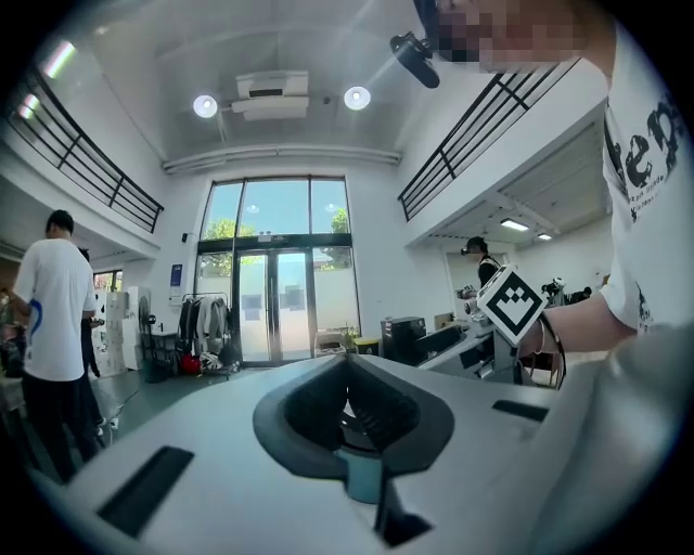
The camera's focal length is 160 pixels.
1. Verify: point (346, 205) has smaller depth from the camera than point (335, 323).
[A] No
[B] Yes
[A]
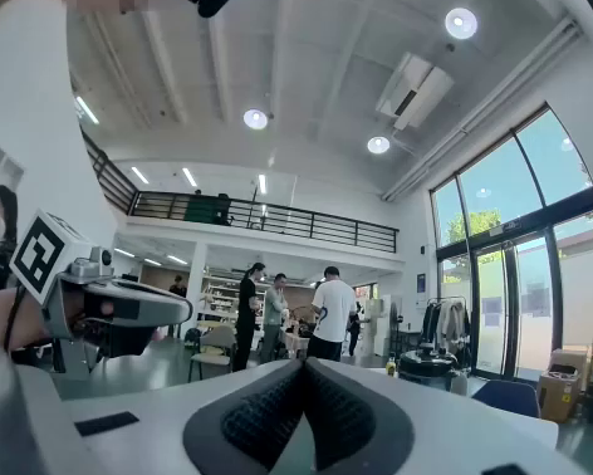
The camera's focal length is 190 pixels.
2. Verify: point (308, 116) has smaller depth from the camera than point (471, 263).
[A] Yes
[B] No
[B]
